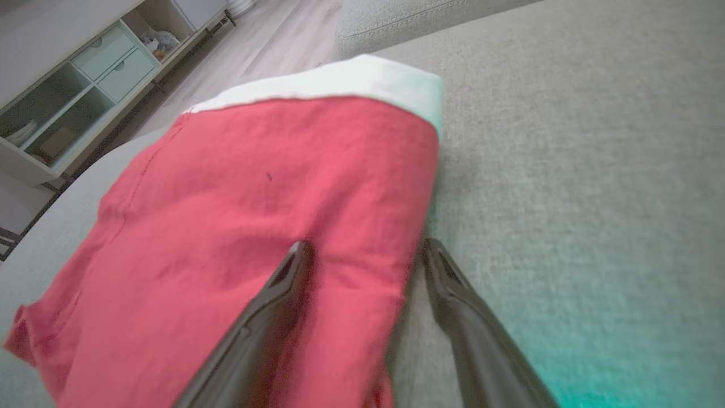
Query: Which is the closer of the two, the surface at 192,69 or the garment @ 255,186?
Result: garment @ 255,186
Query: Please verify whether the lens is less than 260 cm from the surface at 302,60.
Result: yes
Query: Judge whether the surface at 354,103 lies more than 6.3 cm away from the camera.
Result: yes
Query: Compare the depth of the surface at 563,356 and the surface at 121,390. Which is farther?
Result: surface at 121,390
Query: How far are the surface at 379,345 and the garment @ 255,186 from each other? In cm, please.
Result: 7.6
